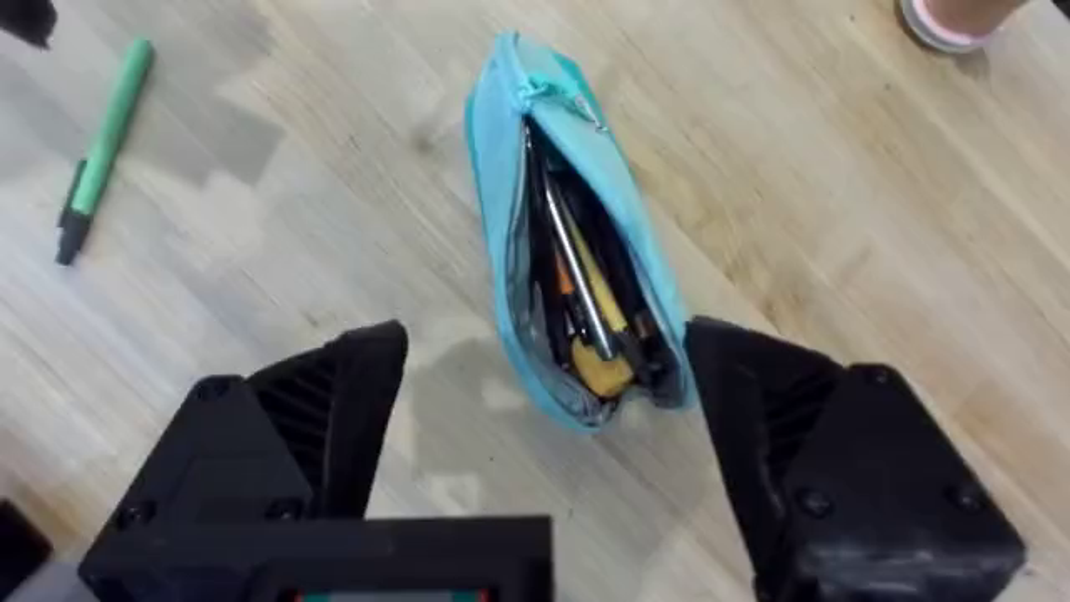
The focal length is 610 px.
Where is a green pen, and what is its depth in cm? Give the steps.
Position in the image: (104, 147)
Edges: (58, 261), (145, 40)
Apparent size = sqrt((145 - 58)**2 + (261 - 40)**2) = 238 px
True size ~ 14.3 cm
Distance from the camera = focal length * true size / apparent size = 610 * 14.3 / 238 = 36.7 cm
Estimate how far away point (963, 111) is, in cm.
42.7
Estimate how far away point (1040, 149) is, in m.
0.431
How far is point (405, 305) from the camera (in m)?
0.386
